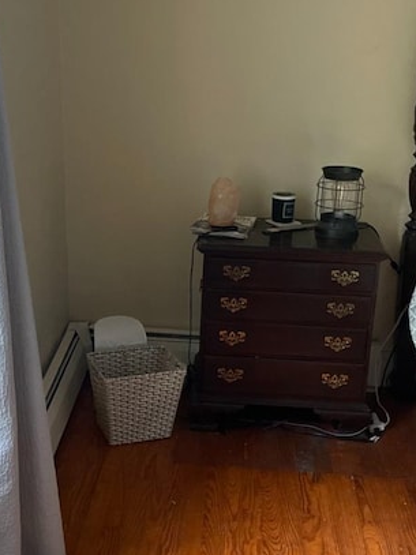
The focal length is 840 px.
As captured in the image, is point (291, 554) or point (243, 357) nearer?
point (291, 554)

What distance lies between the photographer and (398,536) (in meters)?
2.30

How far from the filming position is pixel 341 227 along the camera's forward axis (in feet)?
9.15

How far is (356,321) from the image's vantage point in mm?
2730

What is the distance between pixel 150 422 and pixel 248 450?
0.33 meters

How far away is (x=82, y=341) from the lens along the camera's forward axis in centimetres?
315

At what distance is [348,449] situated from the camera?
9.02 feet

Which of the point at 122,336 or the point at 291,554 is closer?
the point at 291,554

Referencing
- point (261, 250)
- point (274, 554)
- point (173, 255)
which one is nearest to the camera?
point (274, 554)

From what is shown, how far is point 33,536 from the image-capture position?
1962 millimetres

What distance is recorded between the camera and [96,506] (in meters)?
2.37

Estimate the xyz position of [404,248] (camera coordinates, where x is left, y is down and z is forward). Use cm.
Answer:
(-67, -10, 295)

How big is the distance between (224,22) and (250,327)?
105 centimetres

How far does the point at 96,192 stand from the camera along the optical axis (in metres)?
3.08

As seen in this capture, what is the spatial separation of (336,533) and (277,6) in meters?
1.71

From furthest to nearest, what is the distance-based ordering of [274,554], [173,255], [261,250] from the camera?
[173,255], [261,250], [274,554]

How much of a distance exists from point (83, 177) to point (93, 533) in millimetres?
1340

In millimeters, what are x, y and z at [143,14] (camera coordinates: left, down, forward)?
(222, -901, 2900)

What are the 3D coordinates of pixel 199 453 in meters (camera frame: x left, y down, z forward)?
(0.03, 0.56, 2.69)

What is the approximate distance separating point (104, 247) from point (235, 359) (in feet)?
2.33

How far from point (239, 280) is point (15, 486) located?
1.15 meters

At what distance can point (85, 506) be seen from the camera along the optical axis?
237cm
